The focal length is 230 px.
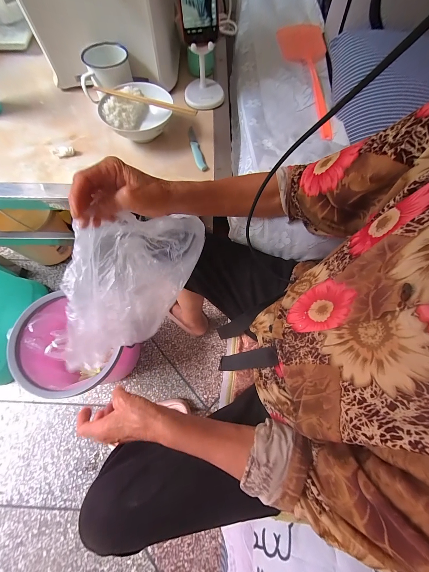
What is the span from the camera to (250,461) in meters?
0.29

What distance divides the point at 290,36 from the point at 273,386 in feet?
3.19

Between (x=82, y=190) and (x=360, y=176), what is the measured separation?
322 millimetres

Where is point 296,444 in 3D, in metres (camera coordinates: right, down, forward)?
(0.107, 0.207, 0.300)

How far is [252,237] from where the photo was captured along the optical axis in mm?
464

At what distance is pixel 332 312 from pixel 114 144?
1.865ft

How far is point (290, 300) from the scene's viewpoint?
0.37 meters

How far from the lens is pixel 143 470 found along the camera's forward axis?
0.32 m

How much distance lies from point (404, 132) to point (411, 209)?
0.271 ft

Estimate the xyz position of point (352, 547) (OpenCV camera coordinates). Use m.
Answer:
(0.146, 0.275, 0.243)

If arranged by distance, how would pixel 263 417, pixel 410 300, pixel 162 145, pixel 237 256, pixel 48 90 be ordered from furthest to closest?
pixel 48 90 → pixel 162 145 → pixel 237 256 → pixel 263 417 → pixel 410 300

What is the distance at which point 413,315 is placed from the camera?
17.0 cm

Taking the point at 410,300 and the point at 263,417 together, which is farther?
the point at 263,417

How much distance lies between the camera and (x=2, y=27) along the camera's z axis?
59.7 centimetres

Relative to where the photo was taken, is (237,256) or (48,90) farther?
(48,90)

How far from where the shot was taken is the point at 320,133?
536mm

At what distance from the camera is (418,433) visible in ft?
0.56

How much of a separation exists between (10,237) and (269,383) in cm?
80.4

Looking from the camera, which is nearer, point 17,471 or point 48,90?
point 48,90

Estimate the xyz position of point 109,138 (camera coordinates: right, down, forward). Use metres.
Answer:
(-0.241, -0.338, 0.528)

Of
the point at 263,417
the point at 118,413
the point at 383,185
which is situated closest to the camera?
the point at 383,185

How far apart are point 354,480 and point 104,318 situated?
1.185 feet

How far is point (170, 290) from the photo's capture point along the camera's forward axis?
0.39 metres
